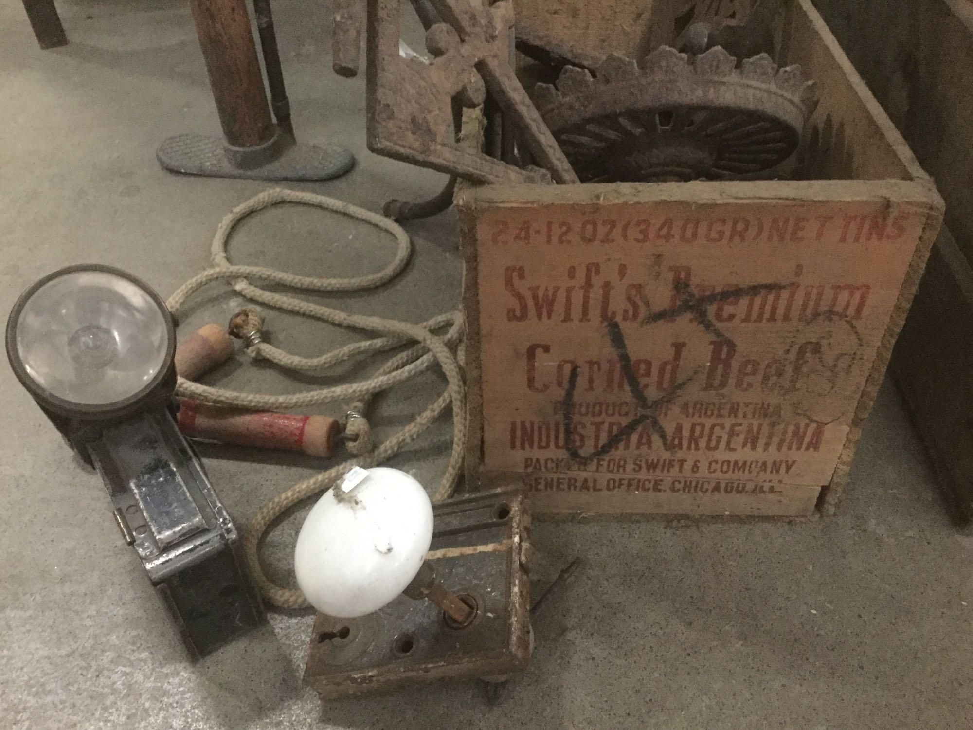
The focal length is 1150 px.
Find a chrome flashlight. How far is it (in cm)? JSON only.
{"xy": [135, 437], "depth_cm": 53.8}
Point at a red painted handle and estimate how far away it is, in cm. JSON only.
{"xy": [259, 427], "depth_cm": 61.7}
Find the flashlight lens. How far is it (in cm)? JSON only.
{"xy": [91, 337], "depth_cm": 53.2}
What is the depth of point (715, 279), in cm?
50.2
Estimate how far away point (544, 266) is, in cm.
50.1
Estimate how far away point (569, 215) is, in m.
0.49
